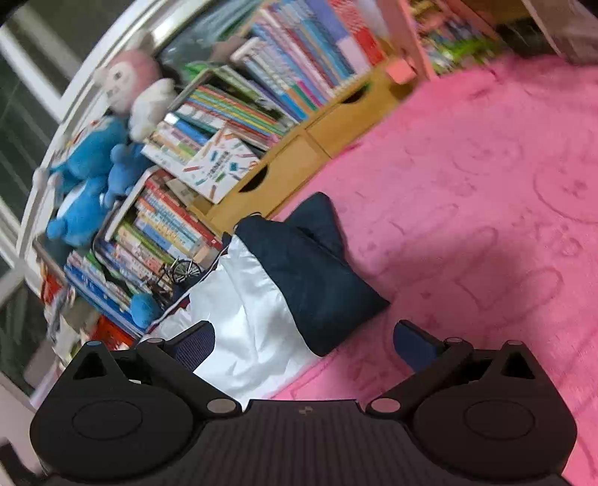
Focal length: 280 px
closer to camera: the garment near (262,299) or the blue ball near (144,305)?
the garment
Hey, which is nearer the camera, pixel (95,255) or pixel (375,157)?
pixel (375,157)
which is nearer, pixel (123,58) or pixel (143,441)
pixel (143,441)
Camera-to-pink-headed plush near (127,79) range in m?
0.405 metres
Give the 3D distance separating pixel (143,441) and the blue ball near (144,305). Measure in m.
0.580 metres
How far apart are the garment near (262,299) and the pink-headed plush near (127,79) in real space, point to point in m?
0.554 metres
